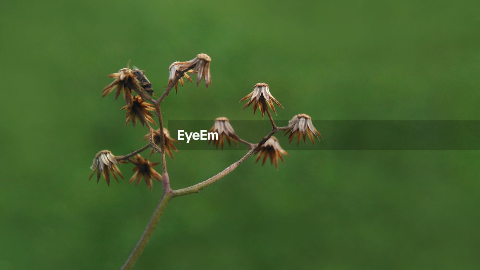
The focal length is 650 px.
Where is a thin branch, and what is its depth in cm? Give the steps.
Location: (226, 170)
Edge pixels: (174, 196), (286, 127)
Apparent size = √((286 - 174)² + (196 - 127)²) = 132 px
True size ≈ 3.9 cm
Distance from the camera = focal length × true size / apparent size = 650 × 3.9 / 132 = 19.2 cm
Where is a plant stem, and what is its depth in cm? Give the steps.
Location: (147, 231)
Edge pixels: (126, 269), (169, 192)
Apparent size = √((169 - 126)² + (269 - 192)²) = 88 px
True size ≈ 2.6 cm
Distance from the camera = focal length × true size / apparent size = 650 × 2.6 / 88 = 19.2 cm
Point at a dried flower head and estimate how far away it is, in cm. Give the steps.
Location: (261, 98)
Edge pixels: (248, 93), (282, 107)
Apparent size = √((282 - 248)² + (107 - 93)²) = 37 px
True size ≈ 1.2 cm
Distance from the camera = focal length × true size / apparent size = 650 × 1.2 / 37 = 21.1 cm
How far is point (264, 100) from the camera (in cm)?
21.7
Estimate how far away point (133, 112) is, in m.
0.215
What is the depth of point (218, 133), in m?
0.226
